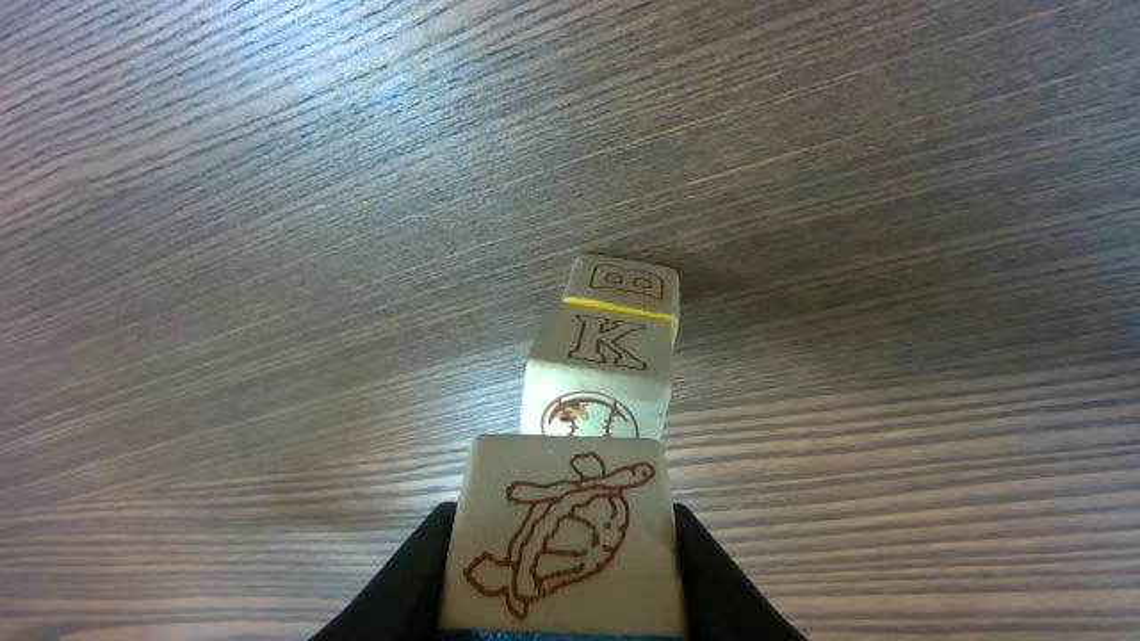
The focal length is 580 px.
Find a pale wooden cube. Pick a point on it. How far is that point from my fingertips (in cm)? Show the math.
Where the fingertips would meet: at (563, 531), depth ≈ 9.5 cm
Pale wooden cube: at (563, 567), depth ≈ 7.3 cm
Forward = object depth − fingertip depth = 7.3 − 9.5 = -2.2 cm
Right of the fingertips ≈ 0.0 cm
Down from the fingertips ≈ -0.3 cm
Total distance = √(forward² + right² + down²) = √((-2.2)² + 0.0² + (-0.3)²) = 2.2 cm
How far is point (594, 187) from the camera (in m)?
0.160
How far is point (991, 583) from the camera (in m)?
0.201
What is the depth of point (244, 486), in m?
0.247
